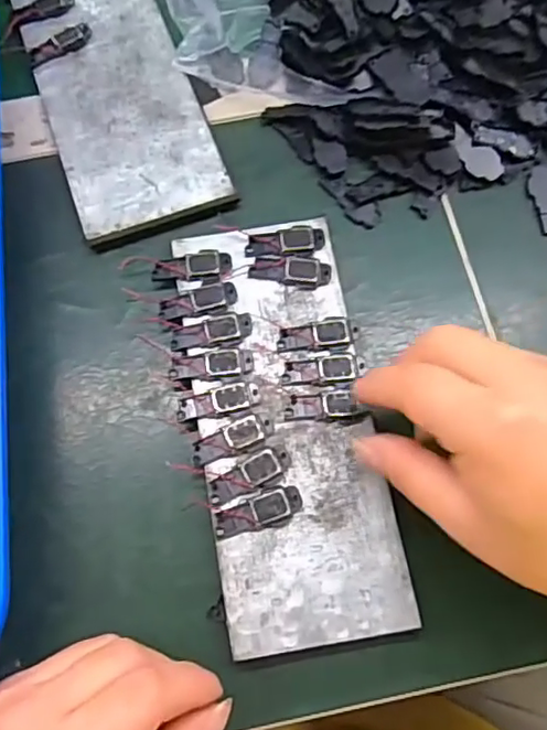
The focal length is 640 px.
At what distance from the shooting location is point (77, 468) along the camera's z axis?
0.964ft

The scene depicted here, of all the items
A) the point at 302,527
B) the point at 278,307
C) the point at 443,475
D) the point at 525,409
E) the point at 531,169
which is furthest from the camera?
the point at 531,169

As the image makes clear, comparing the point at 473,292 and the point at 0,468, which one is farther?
the point at 473,292

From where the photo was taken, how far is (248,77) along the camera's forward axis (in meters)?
0.359

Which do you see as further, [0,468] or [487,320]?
[487,320]

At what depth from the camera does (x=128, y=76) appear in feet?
1.166

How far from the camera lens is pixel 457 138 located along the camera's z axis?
344 mm

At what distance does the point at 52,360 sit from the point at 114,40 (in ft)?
0.627

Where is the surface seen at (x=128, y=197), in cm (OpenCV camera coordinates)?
(-7.5, -8.6, 32.9)

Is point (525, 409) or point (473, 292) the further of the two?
point (473, 292)

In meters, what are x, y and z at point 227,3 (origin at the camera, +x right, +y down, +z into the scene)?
(-0.027, -0.213, 0.379)

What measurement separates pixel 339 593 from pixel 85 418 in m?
0.140

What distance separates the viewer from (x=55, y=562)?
28.1 cm

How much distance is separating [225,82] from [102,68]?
0.230 feet

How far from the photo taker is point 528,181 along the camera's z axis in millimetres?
344

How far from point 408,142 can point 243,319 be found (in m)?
0.128

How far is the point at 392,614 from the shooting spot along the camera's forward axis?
0.270 metres

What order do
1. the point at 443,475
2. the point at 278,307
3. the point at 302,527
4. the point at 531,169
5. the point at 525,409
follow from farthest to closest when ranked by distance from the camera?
the point at 531,169
the point at 278,307
the point at 302,527
the point at 443,475
the point at 525,409

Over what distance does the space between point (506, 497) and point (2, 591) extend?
0.606ft

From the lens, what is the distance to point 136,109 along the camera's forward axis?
0.347 meters

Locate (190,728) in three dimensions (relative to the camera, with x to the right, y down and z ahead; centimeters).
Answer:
(-3.0, 13.1, 23.0)

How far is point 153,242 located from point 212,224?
0.104ft

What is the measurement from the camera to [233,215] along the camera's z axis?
1.095 feet
